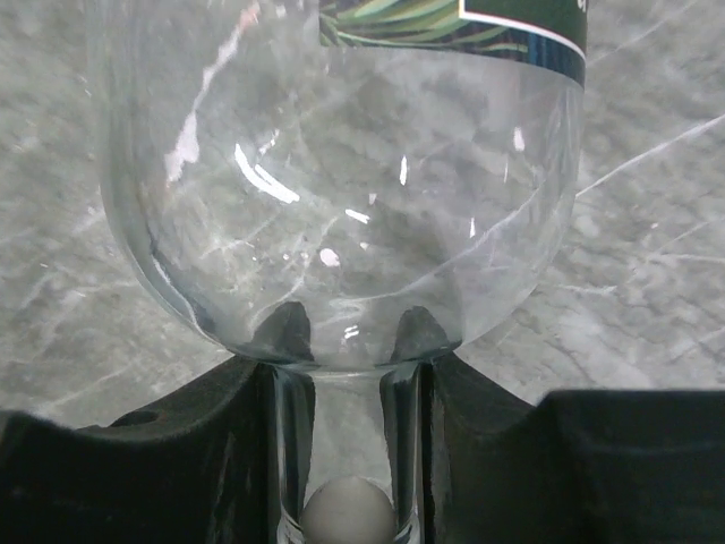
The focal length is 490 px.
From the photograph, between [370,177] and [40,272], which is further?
[40,272]

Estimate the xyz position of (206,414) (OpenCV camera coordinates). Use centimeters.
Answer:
(-2.4, 2.2, 7.6)

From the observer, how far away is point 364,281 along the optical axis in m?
0.137

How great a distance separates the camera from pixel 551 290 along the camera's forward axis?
0.186m

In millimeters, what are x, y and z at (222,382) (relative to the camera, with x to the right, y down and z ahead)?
(-26, 21, 94)

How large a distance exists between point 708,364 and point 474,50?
0.153 m

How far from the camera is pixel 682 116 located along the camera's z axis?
0.577 feet

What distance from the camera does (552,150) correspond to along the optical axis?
14.2 centimetres

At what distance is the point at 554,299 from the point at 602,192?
44mm

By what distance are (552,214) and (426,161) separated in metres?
0.043

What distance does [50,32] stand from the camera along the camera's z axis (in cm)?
18.0

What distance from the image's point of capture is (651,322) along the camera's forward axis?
18.6cm

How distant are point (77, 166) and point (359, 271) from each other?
123mm

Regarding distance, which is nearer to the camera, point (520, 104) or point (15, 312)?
point (520, 104)

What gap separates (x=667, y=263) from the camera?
0.183m

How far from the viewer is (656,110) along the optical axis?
17.6 centimetres

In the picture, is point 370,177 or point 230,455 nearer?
point 230,455
